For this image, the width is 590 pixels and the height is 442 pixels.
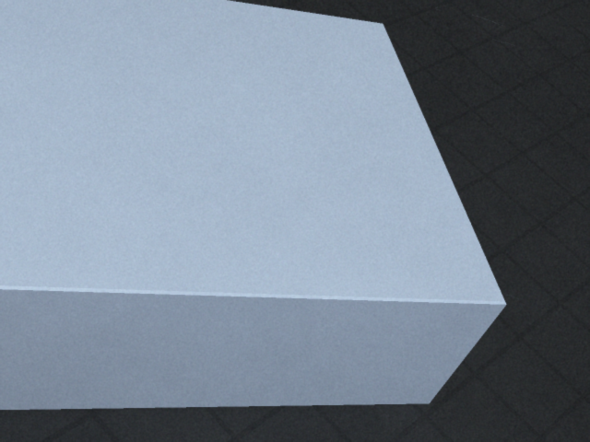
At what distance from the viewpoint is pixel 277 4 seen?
596mm

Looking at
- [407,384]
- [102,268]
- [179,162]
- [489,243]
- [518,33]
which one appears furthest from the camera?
[518,33]

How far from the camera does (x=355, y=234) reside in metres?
0.38

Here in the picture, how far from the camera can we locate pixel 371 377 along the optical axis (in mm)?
406

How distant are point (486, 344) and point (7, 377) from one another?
0.22 metres

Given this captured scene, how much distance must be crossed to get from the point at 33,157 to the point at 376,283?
126 millimetres

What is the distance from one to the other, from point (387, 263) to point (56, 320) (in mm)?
119

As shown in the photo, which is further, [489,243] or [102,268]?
[489,243]

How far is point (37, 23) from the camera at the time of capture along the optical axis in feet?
1.32

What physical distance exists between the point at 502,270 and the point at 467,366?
2.74 inches

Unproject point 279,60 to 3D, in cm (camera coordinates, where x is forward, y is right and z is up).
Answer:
(44.1, -0.6, 6.7)

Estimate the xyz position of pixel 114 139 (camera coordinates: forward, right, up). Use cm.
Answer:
(37.4, -6.4, 2.9)

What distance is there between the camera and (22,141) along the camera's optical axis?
358 millimetres

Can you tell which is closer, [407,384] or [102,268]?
[102,268]

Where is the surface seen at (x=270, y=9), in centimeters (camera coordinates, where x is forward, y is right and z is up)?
(46.4, -1.1, 9.3)

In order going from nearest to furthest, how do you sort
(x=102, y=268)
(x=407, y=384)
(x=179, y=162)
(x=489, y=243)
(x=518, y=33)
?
(x=102, y=268) → (x=179, y=162) → (x=407, y=384) → (x=489, y=243) → (x=518, y=33)

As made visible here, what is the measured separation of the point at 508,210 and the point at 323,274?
0.670 ft

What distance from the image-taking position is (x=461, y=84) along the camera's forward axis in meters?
0.61

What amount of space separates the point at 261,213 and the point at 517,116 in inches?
10.78

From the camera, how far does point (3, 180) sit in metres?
0.34

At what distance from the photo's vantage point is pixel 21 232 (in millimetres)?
331

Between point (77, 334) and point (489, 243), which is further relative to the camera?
point (489, 243)

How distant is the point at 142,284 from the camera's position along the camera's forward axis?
334mm
